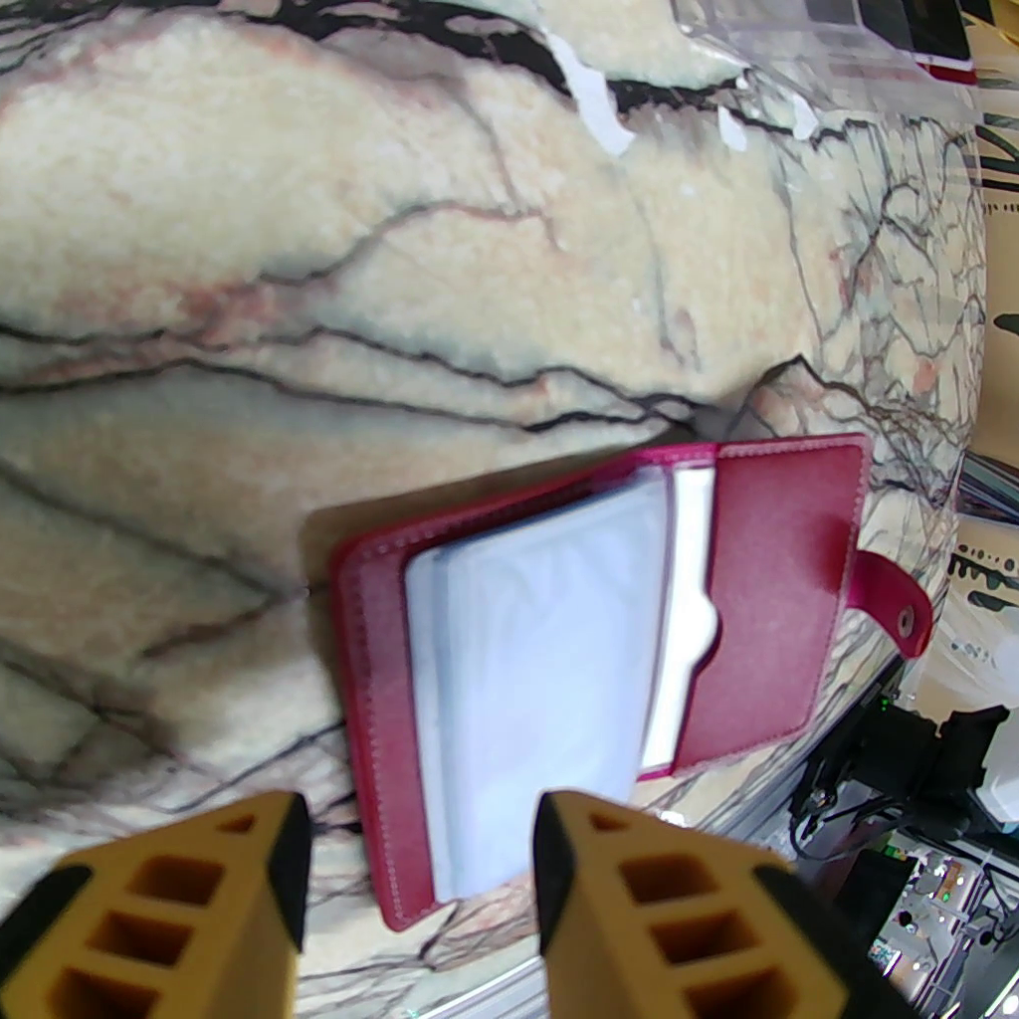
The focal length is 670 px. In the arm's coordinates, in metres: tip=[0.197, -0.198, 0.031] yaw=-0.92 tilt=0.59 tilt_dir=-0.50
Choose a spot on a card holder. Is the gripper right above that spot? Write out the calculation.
Card holder: at (785, 567)
Spot straight below the gripper: (309, 713)
Gap right in the picture: about 0.129 m
Gap up in the picture: about 0.007 m
Picture right, in the arm's axes = (cos(yaw), sin(yaw)) = (cos(-0.92), sin(-0.92)) = (0.606, -0.796)
Picture up, in the arm's axes = (-sin(yaw), cos(yaw)) = (0.796, 0.606)
Move = gap right * picture right + gap up * picture up = 0.129 * (0.606, -0.796) + 0.007 * (0.796, 0.606) = (0.084, -0.098) m
Target = tip + move = (0.197, -0.198) + (0.084, -0.098) = (0.281, -0.296) m
Distance to move = sqrt(0.084^2 + (-0.098)^2) = 0.129 m
Lined up (within 0.02 m)? 0.129 >= 0.02, so no
